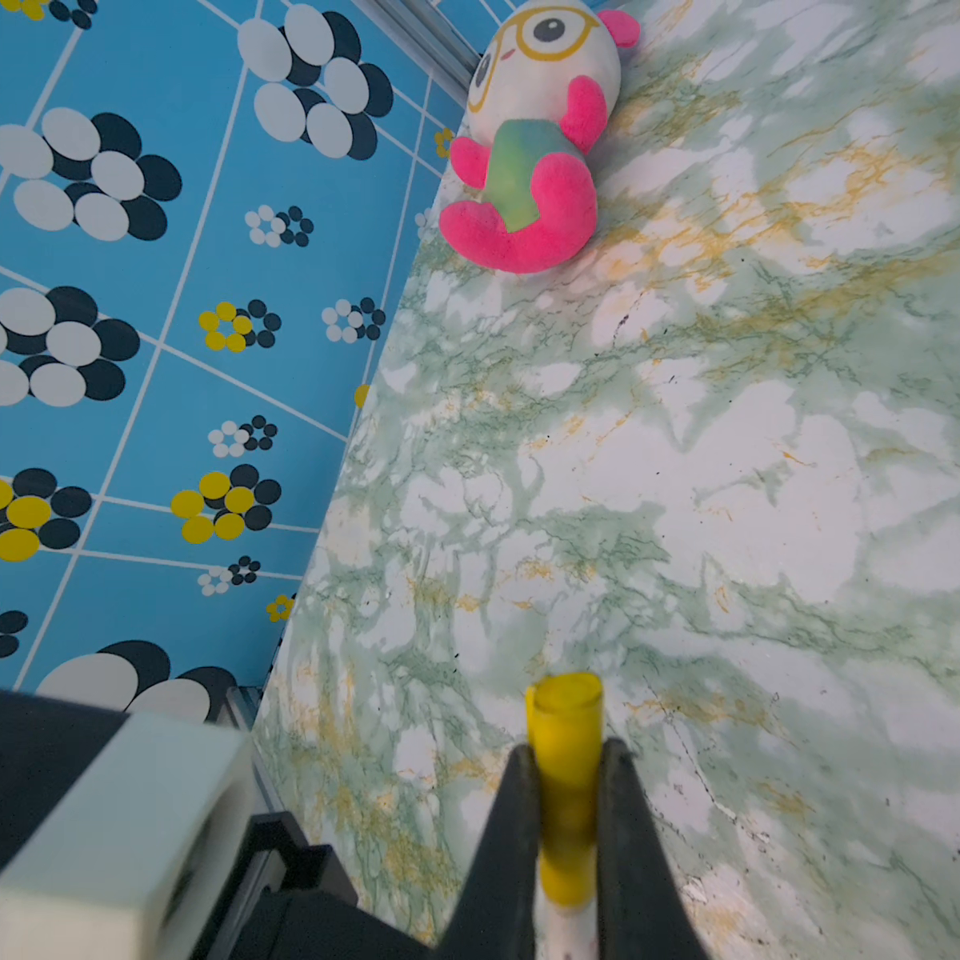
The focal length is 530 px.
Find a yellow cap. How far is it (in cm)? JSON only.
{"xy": [565, 702], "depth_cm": 8.5}
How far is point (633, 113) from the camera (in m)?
0.393
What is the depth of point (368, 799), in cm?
40.5
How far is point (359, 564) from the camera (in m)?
0.496
